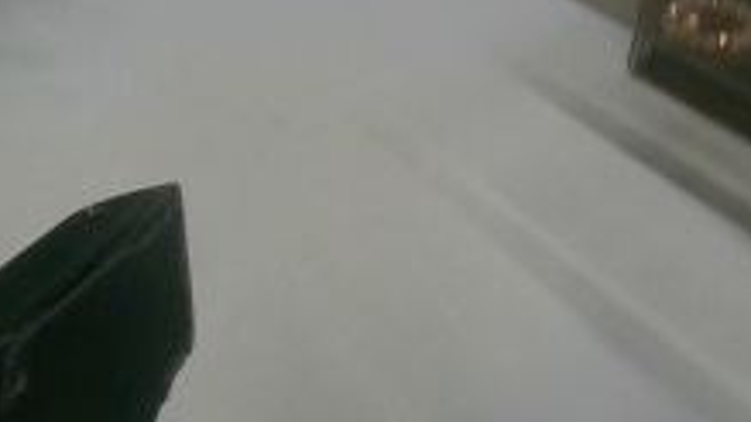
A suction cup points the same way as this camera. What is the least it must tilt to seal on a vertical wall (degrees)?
46
